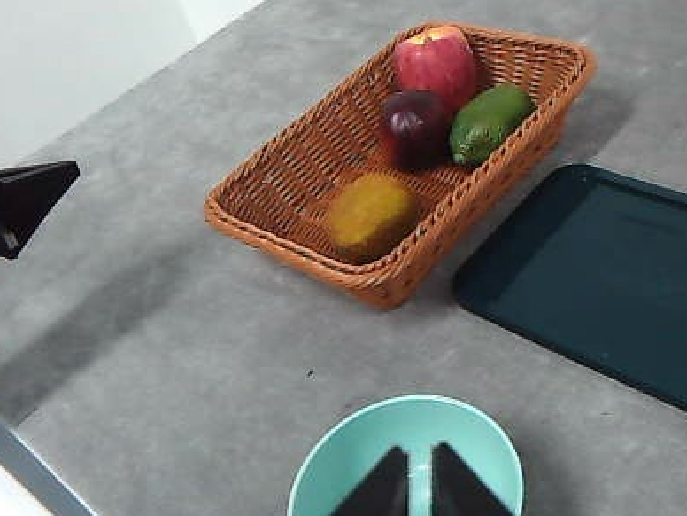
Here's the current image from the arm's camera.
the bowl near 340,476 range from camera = 42.4 centimeters
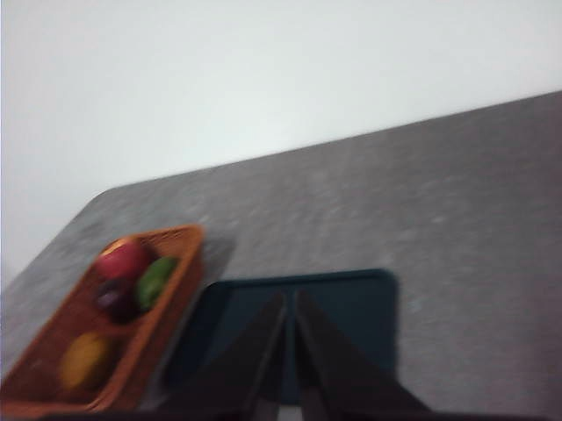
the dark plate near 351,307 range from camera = 43.9 centimeters
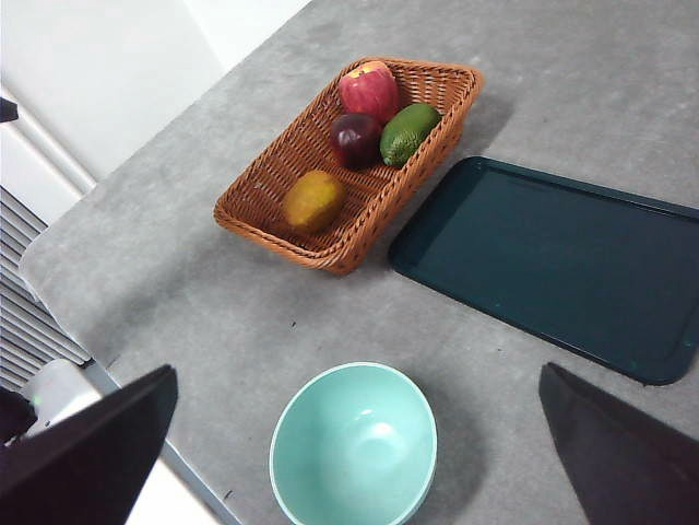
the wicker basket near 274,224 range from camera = 56.9 centimeters
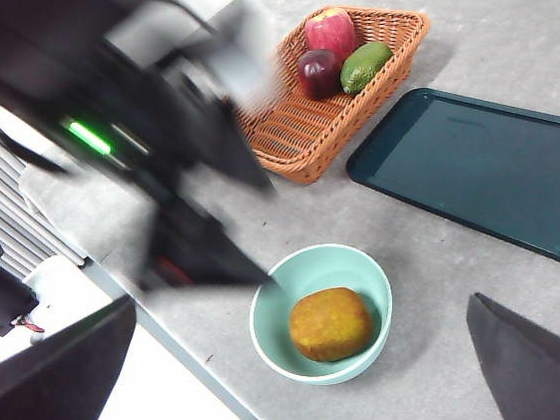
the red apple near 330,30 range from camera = 59.1 centimeters
